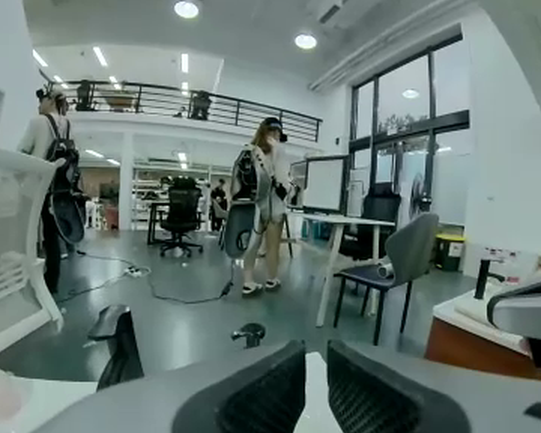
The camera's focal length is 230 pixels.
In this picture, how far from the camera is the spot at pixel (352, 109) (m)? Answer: 5.63 m
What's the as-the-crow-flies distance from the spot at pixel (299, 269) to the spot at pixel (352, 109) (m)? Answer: 5.00 m
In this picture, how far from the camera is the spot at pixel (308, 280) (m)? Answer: 2.34 m
